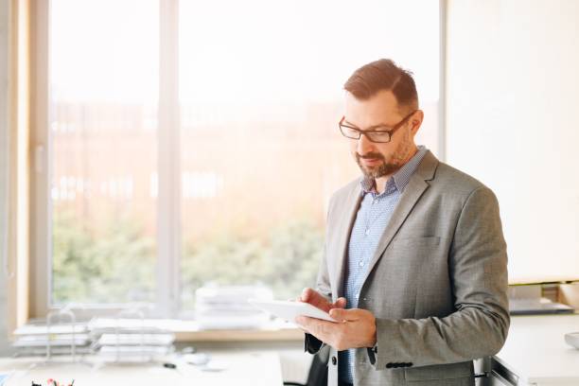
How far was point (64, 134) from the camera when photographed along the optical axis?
3.59 m

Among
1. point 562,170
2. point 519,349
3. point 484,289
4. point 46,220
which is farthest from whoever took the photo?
point 46,220

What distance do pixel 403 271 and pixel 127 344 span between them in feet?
5.51

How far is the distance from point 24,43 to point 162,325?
153 cm

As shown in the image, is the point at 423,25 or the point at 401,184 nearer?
the point at 401,184

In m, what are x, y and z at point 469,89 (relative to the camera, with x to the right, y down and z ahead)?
(0.86, -0.49, 3.38)

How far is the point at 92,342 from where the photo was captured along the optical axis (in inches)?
129

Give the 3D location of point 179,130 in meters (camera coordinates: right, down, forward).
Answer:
(-0.56, -0.32, 3.60)

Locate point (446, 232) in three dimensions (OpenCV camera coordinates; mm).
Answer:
(409, 103, 1853)

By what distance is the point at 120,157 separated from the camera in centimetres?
360

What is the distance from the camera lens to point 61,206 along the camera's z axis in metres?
3.60

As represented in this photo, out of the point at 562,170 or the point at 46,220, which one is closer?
the point at 562,170

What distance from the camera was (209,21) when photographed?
362 cm

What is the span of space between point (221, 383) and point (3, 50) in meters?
1.85

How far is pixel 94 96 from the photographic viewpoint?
360 centimetres

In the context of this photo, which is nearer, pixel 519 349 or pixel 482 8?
pixel 519 349

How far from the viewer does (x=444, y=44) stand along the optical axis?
3635 mm

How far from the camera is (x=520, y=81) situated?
300 cm

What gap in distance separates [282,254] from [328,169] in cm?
50

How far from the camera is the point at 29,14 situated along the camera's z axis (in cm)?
354

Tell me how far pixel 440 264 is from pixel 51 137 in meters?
2.39

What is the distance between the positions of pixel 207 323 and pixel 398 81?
1.83 meters

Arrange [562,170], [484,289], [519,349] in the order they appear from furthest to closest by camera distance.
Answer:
[562,170] → [519,349] → [484,289]
